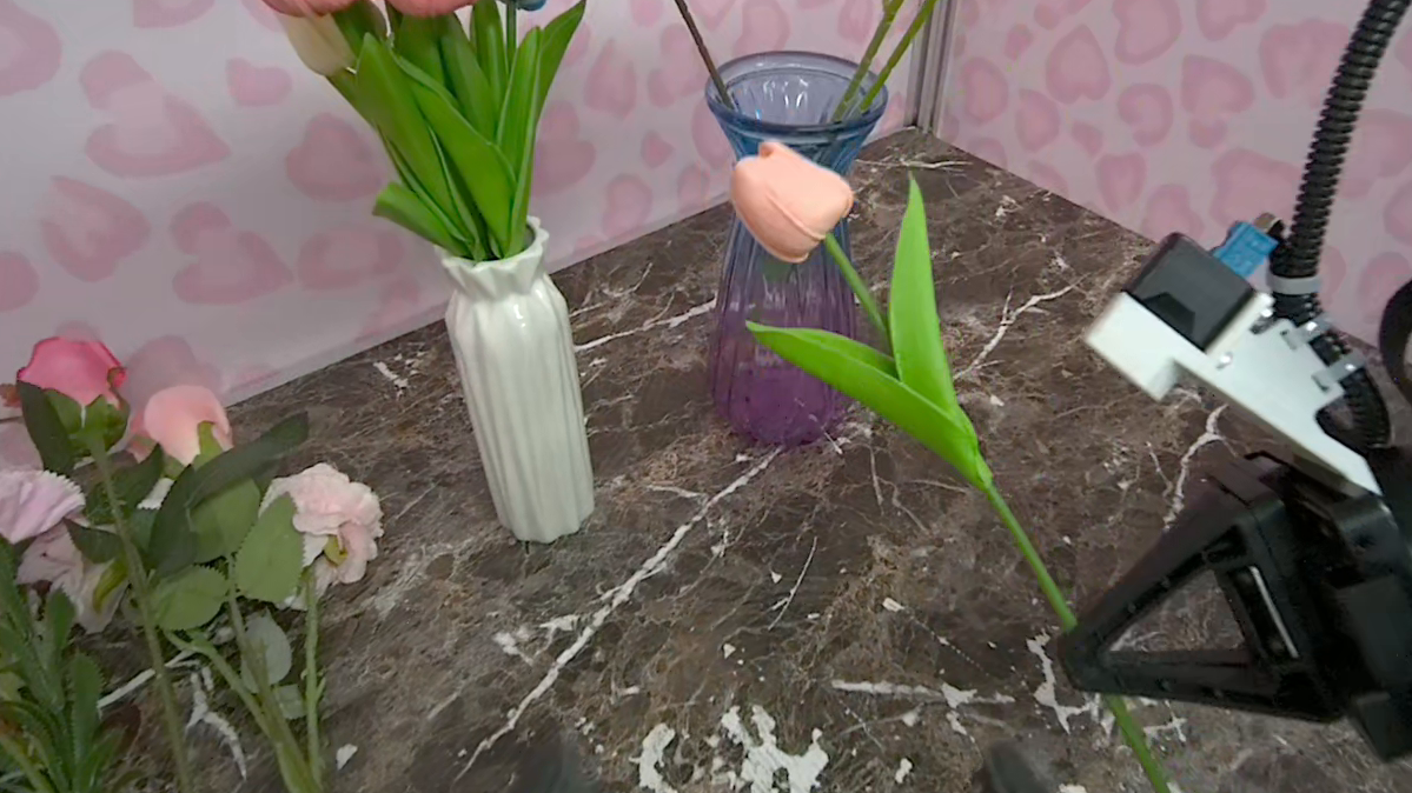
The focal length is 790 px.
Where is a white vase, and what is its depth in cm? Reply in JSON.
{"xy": [508, 307], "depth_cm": 38.1}
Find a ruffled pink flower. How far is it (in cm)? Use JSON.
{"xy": [13, 504], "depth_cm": 36.3}
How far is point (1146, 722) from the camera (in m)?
0.403
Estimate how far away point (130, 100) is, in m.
0.484
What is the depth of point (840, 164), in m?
0.426
